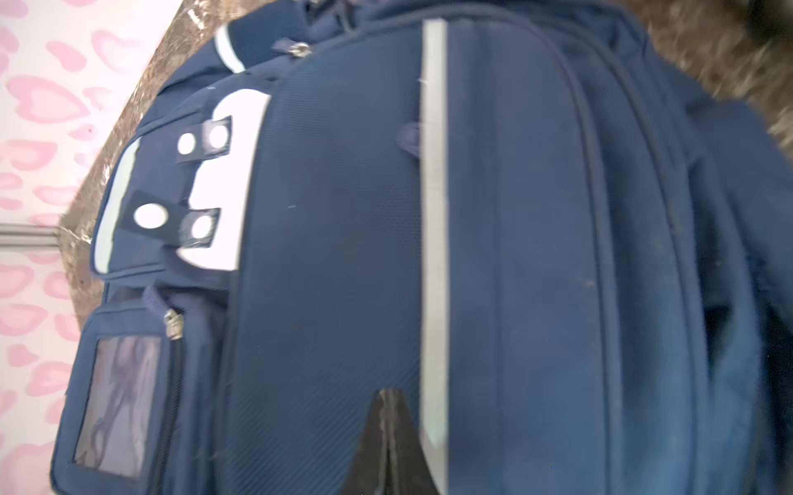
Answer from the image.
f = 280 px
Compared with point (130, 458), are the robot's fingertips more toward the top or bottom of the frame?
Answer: top
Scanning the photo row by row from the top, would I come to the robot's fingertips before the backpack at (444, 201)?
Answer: no
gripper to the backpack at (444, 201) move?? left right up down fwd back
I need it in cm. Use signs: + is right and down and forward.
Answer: [+2.2, -5.3, +4.3]
